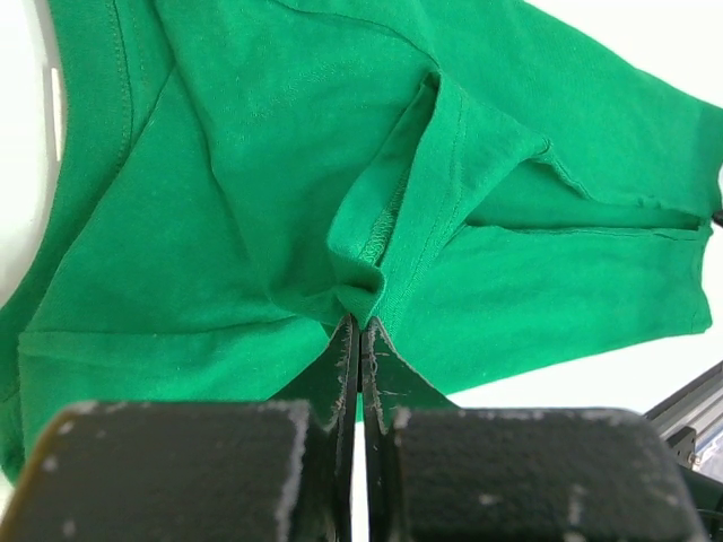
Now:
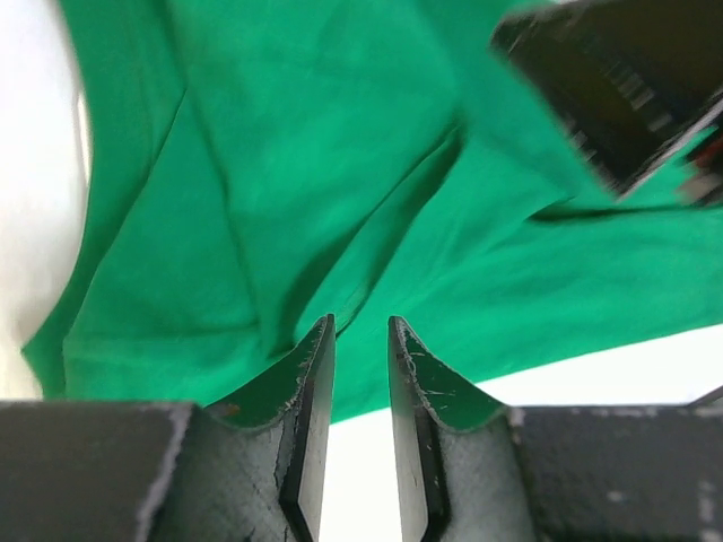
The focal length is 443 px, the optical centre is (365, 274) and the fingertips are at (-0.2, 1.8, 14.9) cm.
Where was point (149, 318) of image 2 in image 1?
[123, 313]
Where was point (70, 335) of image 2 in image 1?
[28, 330]
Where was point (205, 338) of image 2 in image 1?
[183, 336]
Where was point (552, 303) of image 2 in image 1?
[523, 312]
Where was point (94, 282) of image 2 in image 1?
[59, 272]
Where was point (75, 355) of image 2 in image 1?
[32, 352]
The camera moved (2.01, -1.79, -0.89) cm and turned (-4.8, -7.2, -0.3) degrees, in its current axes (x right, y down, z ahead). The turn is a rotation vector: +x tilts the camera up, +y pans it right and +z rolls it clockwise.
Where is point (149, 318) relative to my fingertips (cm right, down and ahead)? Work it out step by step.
Same point in image 1: (123, 313)
Lens distortion: small
Without the rotation = (123, 313) rotated by (4.8, 7.2, 0.3) degrees = (192, 274)
Shift in y = 274 - 318 = -44 px
Pixels from centre = 274 - 274 = 0 px
Depth = (focal length · move down - pixels from centre · move ahead) / shift = (443 · (-1.79) - 0 · (-0.89)) / (-44) = (-792.97 - 0) / (-44) = -792.97 / (-44) = 18.0 cm
Right of the camera = (x - centre x) · depth / focal length = (149 - 365) · 18.0 / 443 = -8.8 cm
Down from the camera = (y - centre y) · depth / focal length = (318 - 274) · 18.0 / 443 = 1.8 cm
Offset = (right, down, depth) - fingertips = (-8.8, 1.8, 18.0) - (-0.2, 1.8, 14.9) = (-8.6, 0.0, 3.1) cm
Between the fingers? no
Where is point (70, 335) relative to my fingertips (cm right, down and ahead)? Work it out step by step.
Same point in image 1: (28, 330)
Lens distortion: small
Without the rotation = (28, 330) rotated by (4.8, 7.2, 0.3) degrees = (110, 288)
Shift in y = 288 - 335 = -47 px
Pixels from centre = 288 - 274 = 14 px
Depth = (focal length · move down - pixels from centre · move ahead) / shift = (443 · (-1.79) - 14 · (-0.89)) / (-47) = (-792.97 - (-12.46)) / (-47) = -780.51 / (-47) = 16.6 cm
Right of the camera = (x - centre x) · depth / focal length = (70 - 365) · 16.6 / 443 = -11.1 cm
Down from the camera = (y - centre y) · depth / focal length = (335 - 274) · 16.6 / 443 = 2.3 cm
Offset = (right, down, depth) - fingertips = (-11.1, 2.3, 16.6) - (-0.2, 1.8, 14.9) = (-10.9, 0.5, 1.7) cm
Between the fingers? no
